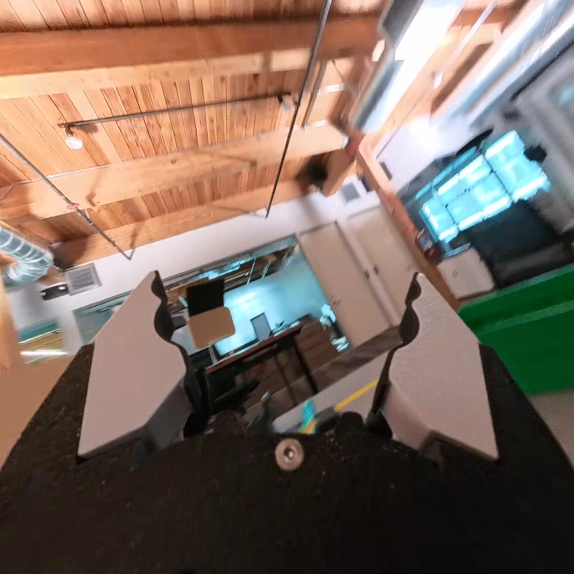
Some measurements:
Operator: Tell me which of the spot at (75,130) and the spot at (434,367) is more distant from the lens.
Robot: spot at (75,130)
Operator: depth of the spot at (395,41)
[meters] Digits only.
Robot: 2.04
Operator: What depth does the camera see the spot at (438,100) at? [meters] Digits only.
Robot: 4.53
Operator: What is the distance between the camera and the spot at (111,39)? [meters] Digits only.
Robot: 1.77
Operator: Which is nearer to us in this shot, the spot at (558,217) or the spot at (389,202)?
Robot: spot at (389,202)
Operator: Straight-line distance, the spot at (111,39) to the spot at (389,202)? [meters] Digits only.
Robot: 3.47
